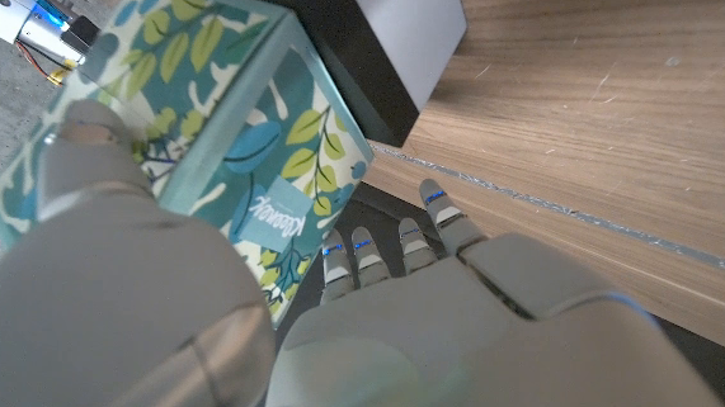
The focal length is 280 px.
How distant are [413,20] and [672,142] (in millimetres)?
164

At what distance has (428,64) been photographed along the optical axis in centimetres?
16.0

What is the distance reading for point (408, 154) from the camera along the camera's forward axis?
0.423 meters

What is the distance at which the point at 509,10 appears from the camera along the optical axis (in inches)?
5.94

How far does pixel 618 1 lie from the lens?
0.394 ft

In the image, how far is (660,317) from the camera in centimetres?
40.4

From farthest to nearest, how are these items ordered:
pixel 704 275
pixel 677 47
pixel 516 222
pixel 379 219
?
1. pixel 379 219
2. pixel 516 222
3. pixel 704 275
4. pixel 677 47

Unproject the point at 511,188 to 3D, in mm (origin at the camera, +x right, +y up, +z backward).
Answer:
(174, 16, -327)

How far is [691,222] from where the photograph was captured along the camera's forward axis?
0.673 feet

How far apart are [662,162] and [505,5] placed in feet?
0.455

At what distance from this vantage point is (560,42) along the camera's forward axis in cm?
14.9

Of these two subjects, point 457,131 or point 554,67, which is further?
point 457,131

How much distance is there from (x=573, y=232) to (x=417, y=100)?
29.0 cm

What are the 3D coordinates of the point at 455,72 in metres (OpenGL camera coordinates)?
(0.071, 0.092, -0.217)

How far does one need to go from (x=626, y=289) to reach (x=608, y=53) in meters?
0.398

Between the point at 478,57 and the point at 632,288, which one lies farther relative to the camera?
the point at 632,288

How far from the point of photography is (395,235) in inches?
27.70

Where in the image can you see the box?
(244, 141)
